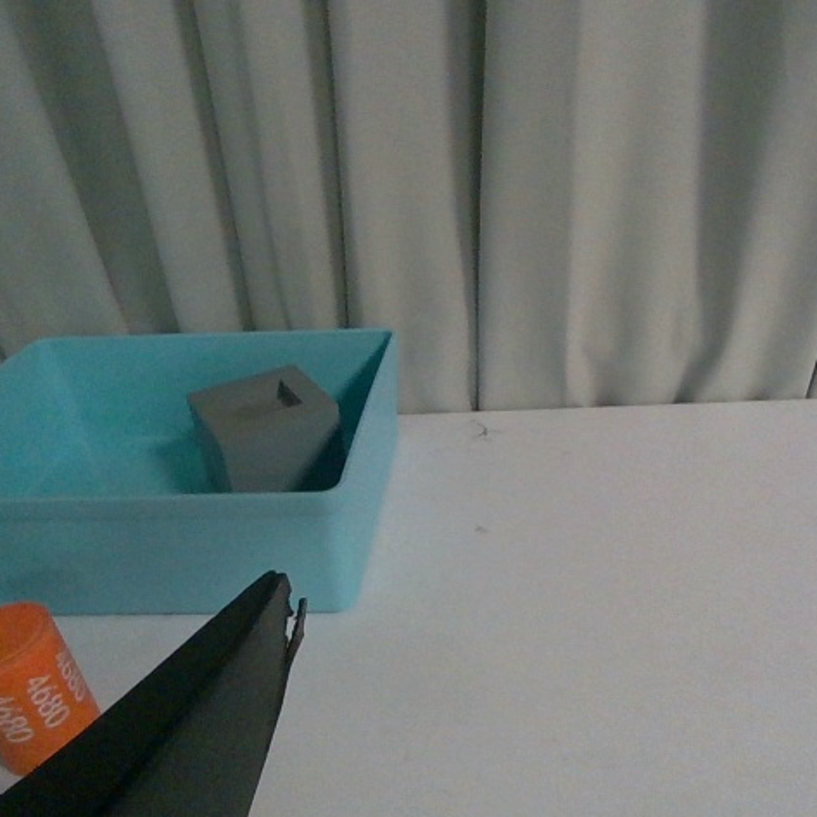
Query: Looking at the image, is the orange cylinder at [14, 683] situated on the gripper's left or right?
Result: left
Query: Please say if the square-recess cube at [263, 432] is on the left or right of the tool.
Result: left
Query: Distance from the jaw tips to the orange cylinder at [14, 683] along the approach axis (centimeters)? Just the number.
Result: 14.1
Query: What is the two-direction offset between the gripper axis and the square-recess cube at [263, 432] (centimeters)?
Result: left 16.3 and down 17.5
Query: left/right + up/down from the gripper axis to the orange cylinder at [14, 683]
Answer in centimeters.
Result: left 23.1 and down 19.8
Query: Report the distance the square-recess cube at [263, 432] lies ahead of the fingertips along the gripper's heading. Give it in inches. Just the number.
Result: 13.1
